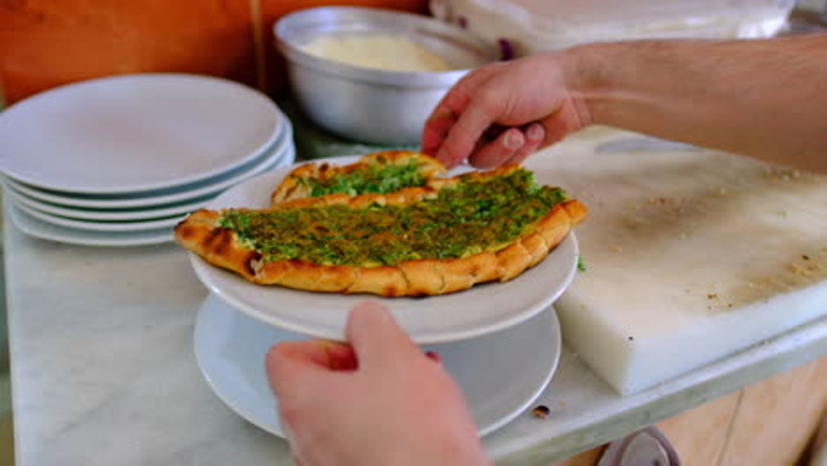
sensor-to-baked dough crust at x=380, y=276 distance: 60.2 centimeters
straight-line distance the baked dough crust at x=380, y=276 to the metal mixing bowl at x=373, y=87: 34.2 centimeters
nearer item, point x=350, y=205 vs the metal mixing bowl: point x=350, y=205
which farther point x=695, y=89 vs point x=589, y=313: point x=695, y=89
